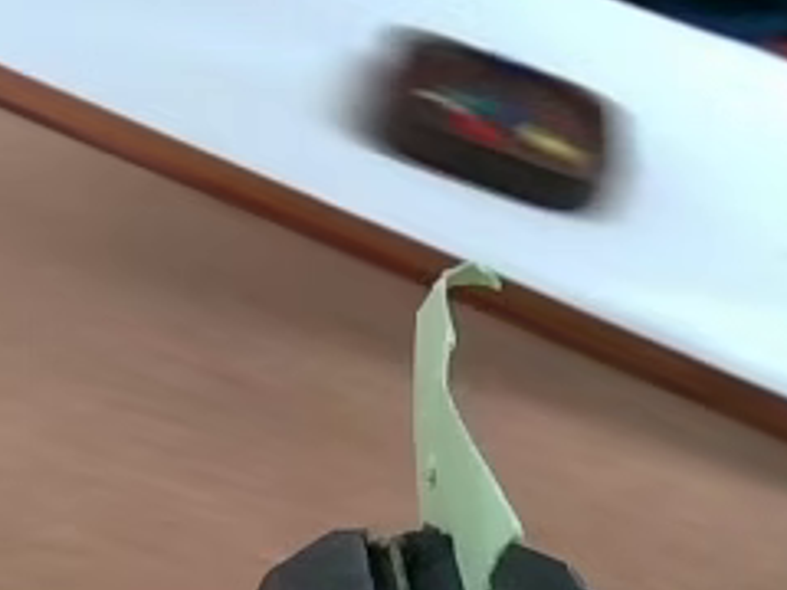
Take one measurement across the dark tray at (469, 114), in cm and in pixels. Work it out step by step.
Physical size ≈ 8.6 cm
Opposite edges: (377, 81), (608, 166)
Size in pixels = √((608 − 377)² + (166 − 81)²) = 246 px
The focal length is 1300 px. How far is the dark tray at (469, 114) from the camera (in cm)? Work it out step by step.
Depth = focal length × physical size / size in pixels = 1300 × 8.6 / 246 = 45.4 cm
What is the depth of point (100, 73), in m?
0.410
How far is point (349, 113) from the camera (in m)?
0.446
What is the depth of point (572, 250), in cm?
41.0
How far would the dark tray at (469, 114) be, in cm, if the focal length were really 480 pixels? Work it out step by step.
Depth = focal length × physical size / size in pixels = 480 × 8.6 / 246 = 16.8 cm
